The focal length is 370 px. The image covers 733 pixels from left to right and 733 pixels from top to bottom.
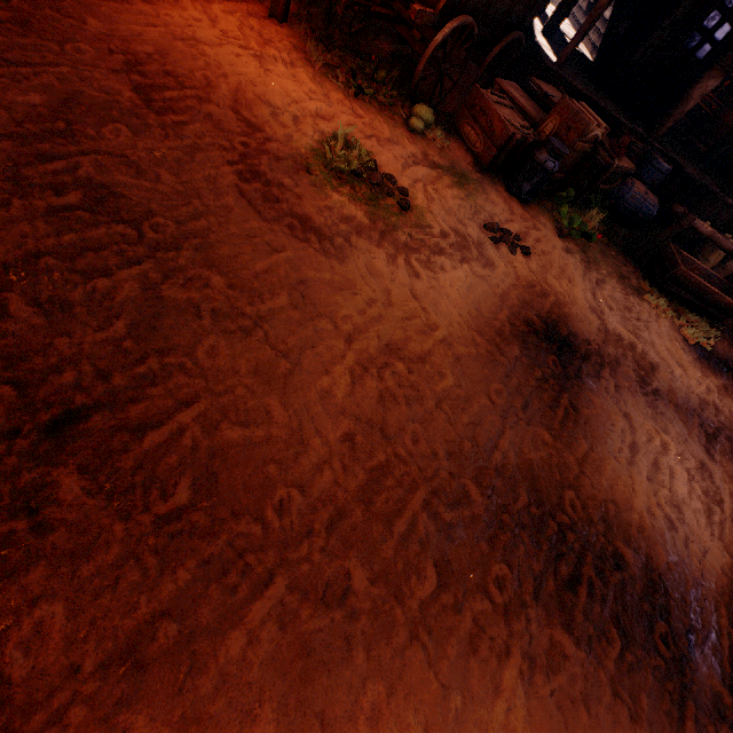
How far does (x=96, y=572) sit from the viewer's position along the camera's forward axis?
150 centimetres

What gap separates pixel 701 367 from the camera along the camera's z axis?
16.9 feet

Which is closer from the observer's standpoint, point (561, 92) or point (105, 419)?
point (105, 419)

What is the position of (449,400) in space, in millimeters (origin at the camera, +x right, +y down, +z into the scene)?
(632, 257, 2789)

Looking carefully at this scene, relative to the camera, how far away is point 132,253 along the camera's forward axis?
227 cm

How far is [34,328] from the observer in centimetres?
185

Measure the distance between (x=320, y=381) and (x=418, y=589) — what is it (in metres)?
1.31

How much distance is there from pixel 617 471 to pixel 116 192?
4.49 metres

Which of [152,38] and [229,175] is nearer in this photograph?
[229,175]

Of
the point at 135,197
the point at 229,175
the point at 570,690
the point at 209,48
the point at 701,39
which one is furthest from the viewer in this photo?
the point at 701,39

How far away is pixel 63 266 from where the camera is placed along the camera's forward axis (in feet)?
6.77

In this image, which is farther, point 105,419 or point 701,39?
point 701,39

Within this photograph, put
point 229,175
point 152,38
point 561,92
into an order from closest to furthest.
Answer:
point 229,175
point 152,38
point 561,92

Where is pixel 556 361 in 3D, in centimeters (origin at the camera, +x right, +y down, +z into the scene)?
(189, -5, 366)

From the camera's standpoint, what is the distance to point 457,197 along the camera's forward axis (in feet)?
14.8

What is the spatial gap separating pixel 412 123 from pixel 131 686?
229 inches

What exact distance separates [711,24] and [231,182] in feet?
31.5

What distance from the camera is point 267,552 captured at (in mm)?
1783

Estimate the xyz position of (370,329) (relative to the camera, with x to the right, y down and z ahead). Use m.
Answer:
(0.03, -0.29, 2.81)

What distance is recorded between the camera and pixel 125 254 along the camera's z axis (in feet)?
7.40

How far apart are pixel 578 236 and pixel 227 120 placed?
4589mm

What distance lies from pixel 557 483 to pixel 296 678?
223 centimetres

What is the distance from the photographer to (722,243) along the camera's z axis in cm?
573
